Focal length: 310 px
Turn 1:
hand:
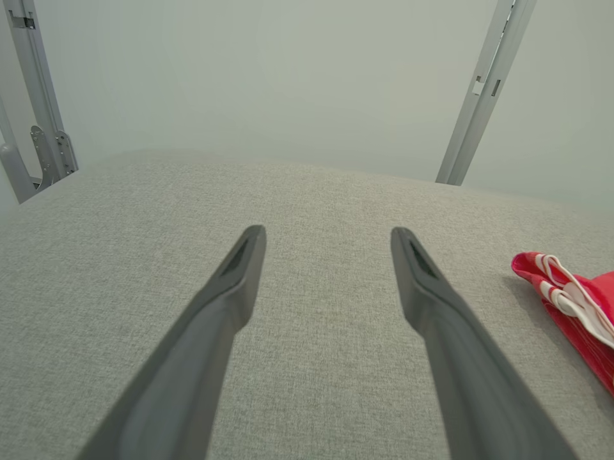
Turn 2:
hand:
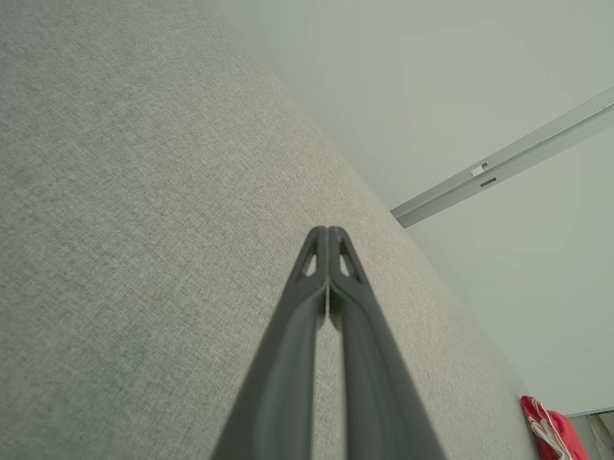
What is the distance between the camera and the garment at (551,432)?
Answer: 462 mm
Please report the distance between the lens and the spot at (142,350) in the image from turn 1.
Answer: 202 mm
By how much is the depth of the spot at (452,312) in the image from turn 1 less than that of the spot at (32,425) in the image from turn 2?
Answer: 40 mm
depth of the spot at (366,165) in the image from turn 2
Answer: 749 mm
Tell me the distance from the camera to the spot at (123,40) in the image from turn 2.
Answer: 217 mm
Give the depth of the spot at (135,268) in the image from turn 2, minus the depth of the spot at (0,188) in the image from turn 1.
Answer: -520 mm
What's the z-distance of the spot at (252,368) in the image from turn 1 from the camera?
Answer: 200 mm
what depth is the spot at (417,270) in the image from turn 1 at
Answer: 85 mm
